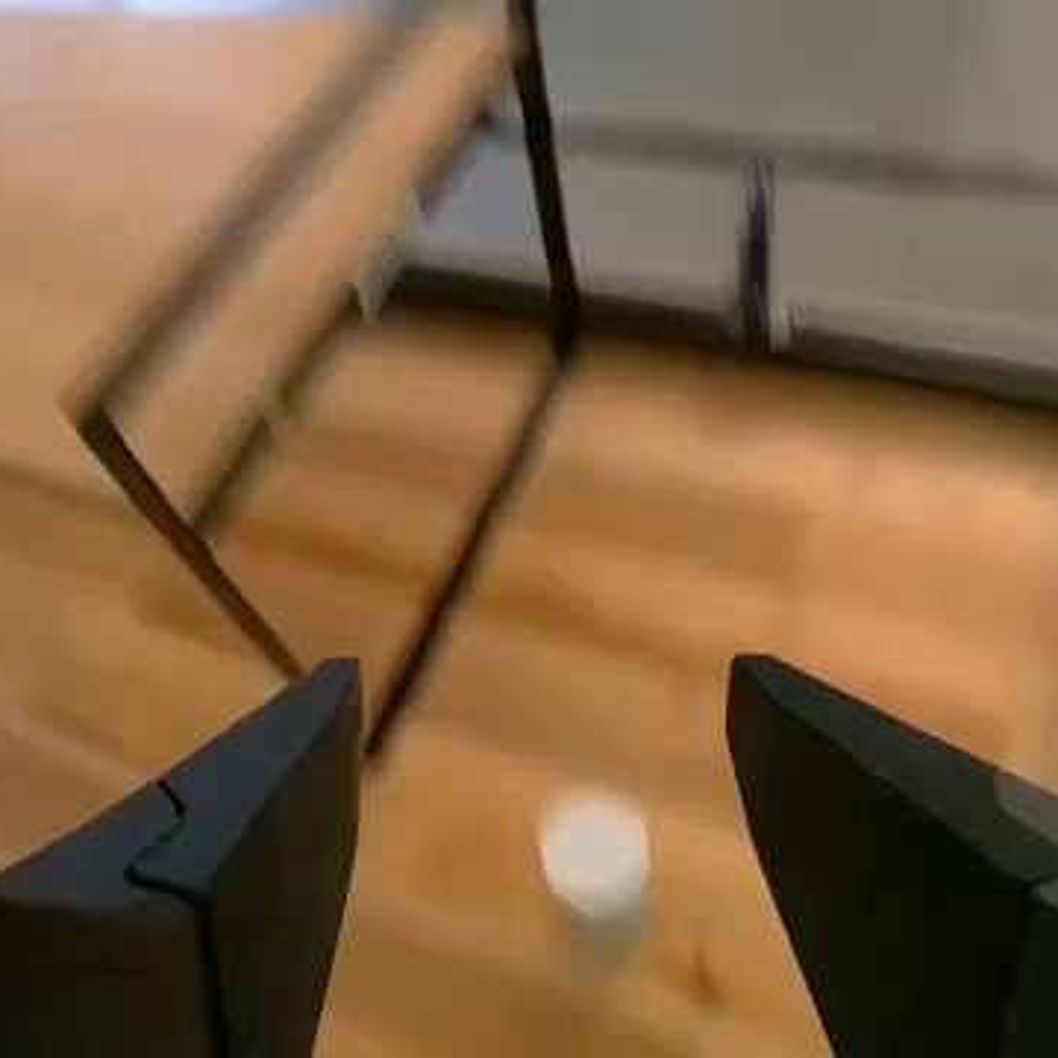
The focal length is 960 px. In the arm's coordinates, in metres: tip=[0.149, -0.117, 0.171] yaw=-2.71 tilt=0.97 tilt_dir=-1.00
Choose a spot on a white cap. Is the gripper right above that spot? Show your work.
White cap: pixel (592, 839)
Going straight down, the gripper lands at: (646, 978)
Offset right in the image ~ -0.008 m
Offset up in the image ~ 0.021 m
Image right, in the arm's axes = (cos(yaw), sin(yaw)) = (cos(-2.71), sin(-2.71)) = (-0.908, -0.418)
Image up, in the arm's axes = (-sin(yaw), cos(yaw)) = (0.418, -0.908)
Move = offset right * image right + offset up * image up = -0.008 * (-0.908, -0.418) + 0.021 * (0.418, -0.908) = (0.016, -0.016) m
Target = tip + move = (0.149, -0.117) + (0.016, -0.016) = (0.165, -0.133) m
Length of the move = sqrt(0.016**2 + (-0.016)**2) = 0.023 m
Lined up (within 0.02 m)? 0.023 >= 0.02, so no
